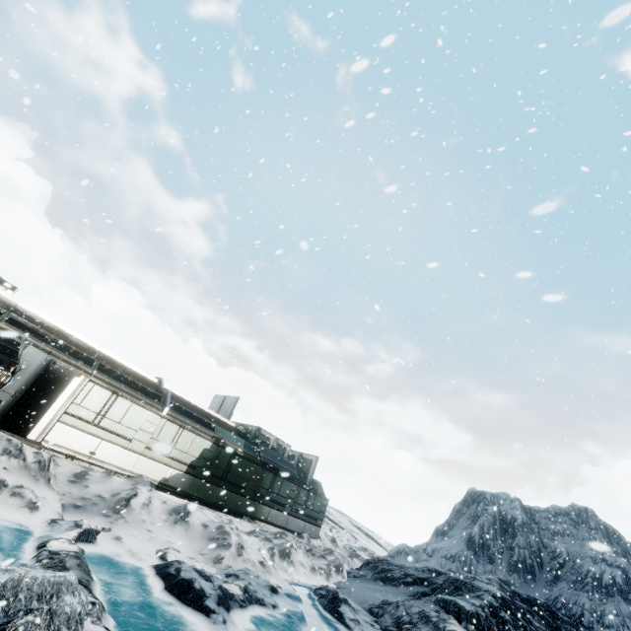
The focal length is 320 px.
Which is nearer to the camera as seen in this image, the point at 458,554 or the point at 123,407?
the point at 123,407

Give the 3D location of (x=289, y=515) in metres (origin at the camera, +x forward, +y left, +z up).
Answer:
(20.19, 1.67, -12.77)

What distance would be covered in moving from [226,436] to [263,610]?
11.0 metres

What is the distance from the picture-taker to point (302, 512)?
21016mm

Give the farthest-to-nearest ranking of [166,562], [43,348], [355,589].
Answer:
[355,589] > [43,348] > [166,562]

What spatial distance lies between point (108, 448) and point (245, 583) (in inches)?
332

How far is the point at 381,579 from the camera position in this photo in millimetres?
17281

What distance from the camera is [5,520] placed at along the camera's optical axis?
23.2 feet

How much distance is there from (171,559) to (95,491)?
3697mm

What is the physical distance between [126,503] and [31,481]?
2640 mm

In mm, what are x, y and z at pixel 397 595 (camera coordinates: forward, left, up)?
(15422, -4024, -13663)

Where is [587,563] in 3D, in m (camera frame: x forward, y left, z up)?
(24.02, -20.68, -18.87)

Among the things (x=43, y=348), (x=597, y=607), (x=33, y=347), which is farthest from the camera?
(x=597, y=607)

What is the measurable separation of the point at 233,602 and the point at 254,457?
1212cm

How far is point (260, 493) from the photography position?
18750 millimetres

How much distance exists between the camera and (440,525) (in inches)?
1404

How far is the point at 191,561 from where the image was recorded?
9172 millimetres

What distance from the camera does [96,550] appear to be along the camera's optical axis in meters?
7.63

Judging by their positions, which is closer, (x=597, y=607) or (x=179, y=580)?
(x=179, y=580)

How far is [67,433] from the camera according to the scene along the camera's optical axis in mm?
12359

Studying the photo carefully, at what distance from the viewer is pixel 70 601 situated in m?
4.37

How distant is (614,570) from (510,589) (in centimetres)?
957

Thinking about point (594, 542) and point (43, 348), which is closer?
point (43, 348)
